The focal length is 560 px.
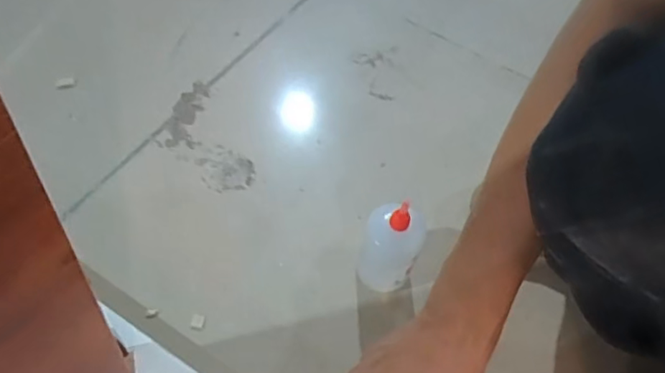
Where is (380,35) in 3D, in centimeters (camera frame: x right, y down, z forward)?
(6.5, -20.2, 74.6)

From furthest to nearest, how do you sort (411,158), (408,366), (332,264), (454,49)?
(454,49) → (411,158) → (332,264) → (408,366)

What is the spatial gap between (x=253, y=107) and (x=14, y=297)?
44.9 cm

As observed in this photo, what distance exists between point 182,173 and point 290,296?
185 mm

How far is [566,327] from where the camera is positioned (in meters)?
0.535

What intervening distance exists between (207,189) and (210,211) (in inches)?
1.13

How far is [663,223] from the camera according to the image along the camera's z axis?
18.7 cm

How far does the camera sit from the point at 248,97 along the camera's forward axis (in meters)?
0.666

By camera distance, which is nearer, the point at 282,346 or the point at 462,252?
the point at 462,252

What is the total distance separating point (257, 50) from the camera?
27.66 inches

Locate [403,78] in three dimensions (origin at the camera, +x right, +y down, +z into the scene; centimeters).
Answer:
(9.1, -13.7, 70.8)

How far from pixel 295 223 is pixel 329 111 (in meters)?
0.153

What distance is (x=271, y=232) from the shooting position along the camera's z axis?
1.912 ft

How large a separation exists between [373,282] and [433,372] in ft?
0.593

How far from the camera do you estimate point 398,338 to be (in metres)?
0.385

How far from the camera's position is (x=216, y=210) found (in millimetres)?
588

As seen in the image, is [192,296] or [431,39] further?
[431,39]

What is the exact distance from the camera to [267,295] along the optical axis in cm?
54.0

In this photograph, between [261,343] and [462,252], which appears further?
[261,343]

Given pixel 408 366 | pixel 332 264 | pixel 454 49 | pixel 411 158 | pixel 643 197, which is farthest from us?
pixel 454 49

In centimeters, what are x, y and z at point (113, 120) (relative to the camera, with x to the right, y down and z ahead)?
(-26.0, -7.9, 66.0)

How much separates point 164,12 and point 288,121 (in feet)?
0.796

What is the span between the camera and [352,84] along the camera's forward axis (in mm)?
695
